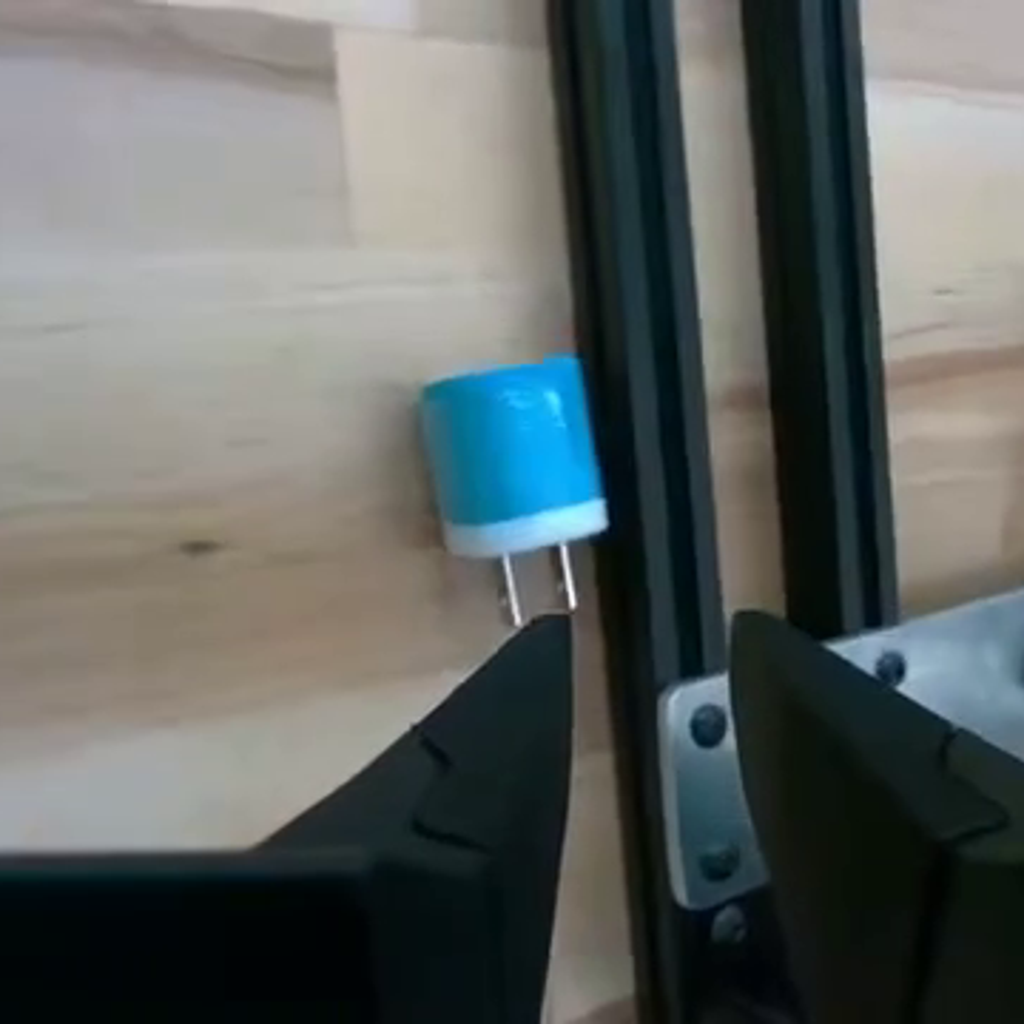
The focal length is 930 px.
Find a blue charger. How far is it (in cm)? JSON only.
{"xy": [510, 442], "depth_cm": 18.0}
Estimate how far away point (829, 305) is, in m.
0.228
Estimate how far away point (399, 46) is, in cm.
19.9
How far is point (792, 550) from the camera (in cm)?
23.9
